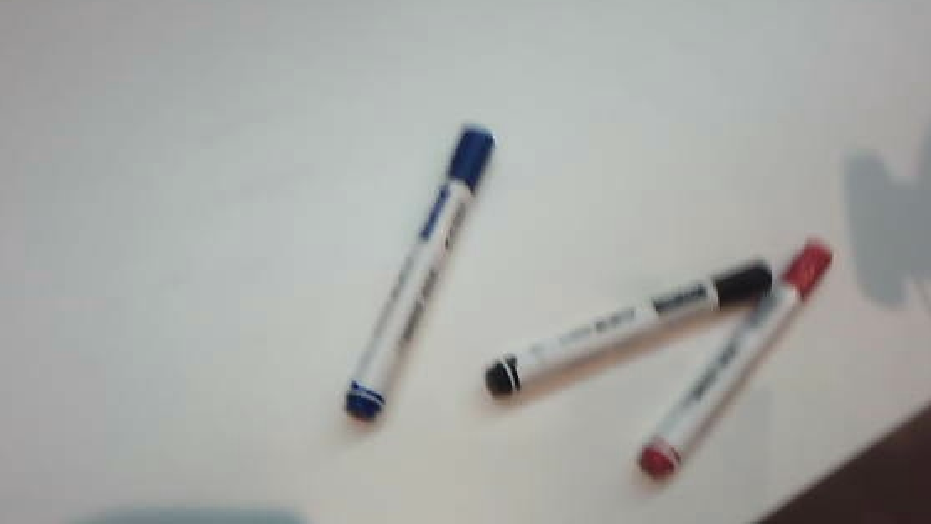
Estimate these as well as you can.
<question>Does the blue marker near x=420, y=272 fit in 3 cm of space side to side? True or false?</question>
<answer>true</answer>
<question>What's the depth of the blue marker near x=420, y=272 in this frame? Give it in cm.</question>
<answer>32.1 cm</answer>
